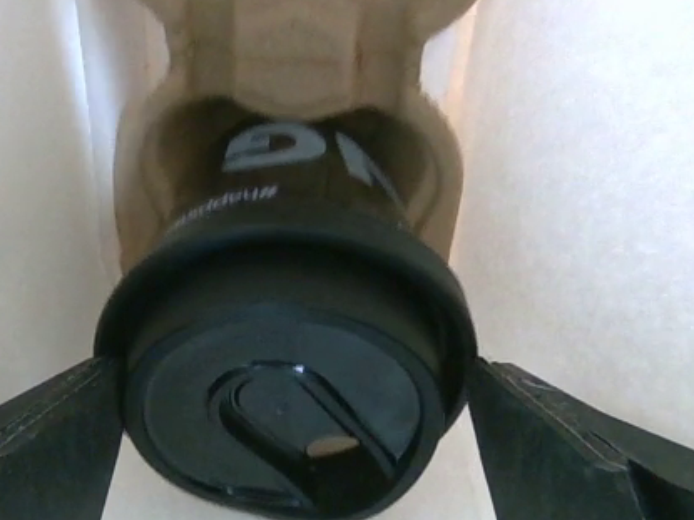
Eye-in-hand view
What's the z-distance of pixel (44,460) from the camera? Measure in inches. 4.0 inches
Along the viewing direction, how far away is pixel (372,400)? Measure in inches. 5.1 inches
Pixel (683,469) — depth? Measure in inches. 3.3 inches
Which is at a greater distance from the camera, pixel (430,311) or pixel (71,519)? Pixel (430,311)
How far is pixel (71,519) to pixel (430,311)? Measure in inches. 3.1 inches
